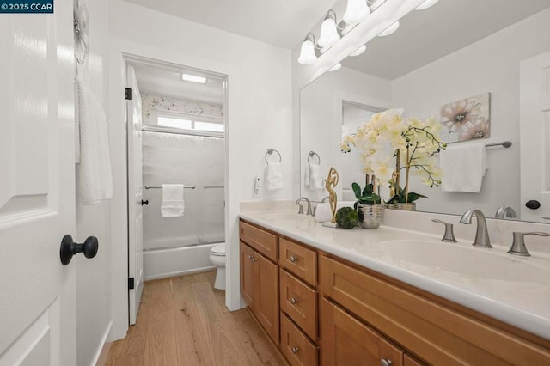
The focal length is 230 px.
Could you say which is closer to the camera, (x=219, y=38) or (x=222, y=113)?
(x=219, y=38)

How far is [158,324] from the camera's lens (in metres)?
1.69

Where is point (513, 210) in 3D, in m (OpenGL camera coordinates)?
(0.91, -0.10, -0.86)

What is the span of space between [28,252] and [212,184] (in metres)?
2.93

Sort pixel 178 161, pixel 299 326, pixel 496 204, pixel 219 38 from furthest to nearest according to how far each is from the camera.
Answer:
pixel 178 161 > pixel 219 38 > pixel 299 326 > pixel 496 204

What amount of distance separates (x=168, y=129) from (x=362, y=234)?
2.80m

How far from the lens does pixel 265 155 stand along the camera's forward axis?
6.84 ft

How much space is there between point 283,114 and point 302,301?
5.43 ft

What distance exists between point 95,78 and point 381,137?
160cm

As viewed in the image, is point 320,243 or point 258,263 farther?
point 258,263

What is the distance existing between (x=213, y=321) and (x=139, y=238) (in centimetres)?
96

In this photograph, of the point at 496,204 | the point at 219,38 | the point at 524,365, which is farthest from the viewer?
the point at 219,38

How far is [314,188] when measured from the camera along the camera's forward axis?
1981mm

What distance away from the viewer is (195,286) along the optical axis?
7.70 feet

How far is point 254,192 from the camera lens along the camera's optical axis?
2023mm

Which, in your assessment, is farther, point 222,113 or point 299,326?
point 222,113

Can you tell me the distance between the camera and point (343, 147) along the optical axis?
1.41 m

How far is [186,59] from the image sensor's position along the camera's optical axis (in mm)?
1770

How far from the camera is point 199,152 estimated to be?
10.6 ft

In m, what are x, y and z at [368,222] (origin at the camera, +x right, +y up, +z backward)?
(0.50, -0.21, -1.20)

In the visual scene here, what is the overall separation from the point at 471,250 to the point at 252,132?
5.45 feet

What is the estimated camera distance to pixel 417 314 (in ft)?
1.89

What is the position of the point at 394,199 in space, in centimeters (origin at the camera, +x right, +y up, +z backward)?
(67, -9, -126)
